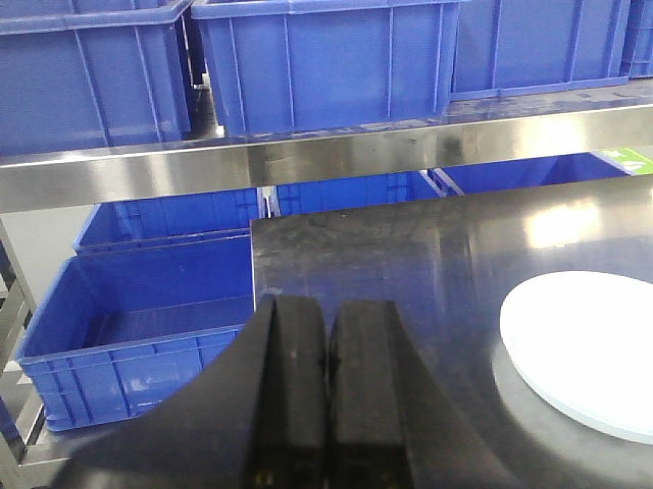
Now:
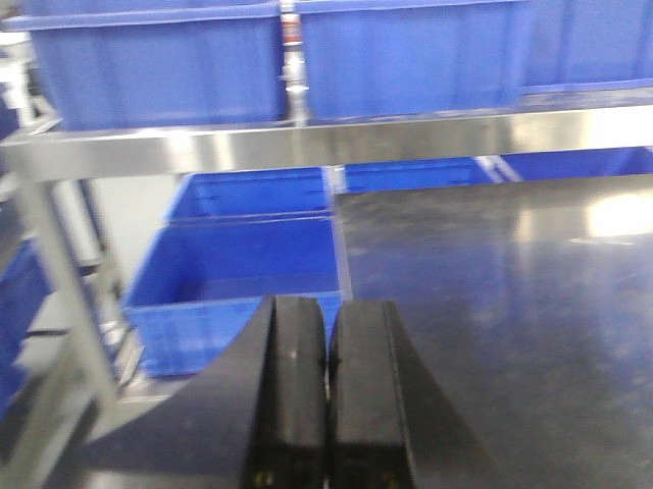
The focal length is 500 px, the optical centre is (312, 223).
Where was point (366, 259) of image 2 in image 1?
hidden
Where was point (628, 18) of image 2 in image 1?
[554, 19]
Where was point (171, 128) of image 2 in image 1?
[56, 153]
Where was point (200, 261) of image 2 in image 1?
[118, 291]
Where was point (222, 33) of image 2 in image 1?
[110, 40]
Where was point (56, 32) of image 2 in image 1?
out of view
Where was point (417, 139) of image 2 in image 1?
[344, 155]
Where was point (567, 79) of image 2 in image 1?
[497, 84]
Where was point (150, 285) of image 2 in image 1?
[53, 329]
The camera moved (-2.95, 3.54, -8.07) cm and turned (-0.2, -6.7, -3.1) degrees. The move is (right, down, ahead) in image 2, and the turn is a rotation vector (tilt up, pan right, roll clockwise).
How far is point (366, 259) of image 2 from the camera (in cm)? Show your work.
In image 1: hidden, so can't triangulate
Estimated depth ≈ 57.1 cm
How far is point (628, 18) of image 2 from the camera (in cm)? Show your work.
In image 1: (554, 19)
Lens distortion: small
Without the rotation = (554, 19) rotated by (0.2, 6.7, 3.1) degrees = (643, 19)
Parallax in x = 643 - 628 = 15 px
Pixels from centre = 643 - 312 = 331 px
Depth = (focal length * move right - pixels from centre * move ahead) / parallax = (500 * (-2.95) - 331 * (-8.07)) / 15 = (-1475 - (-2671.17)) / 15 = 1196.17 / 15 = 79.7 cm
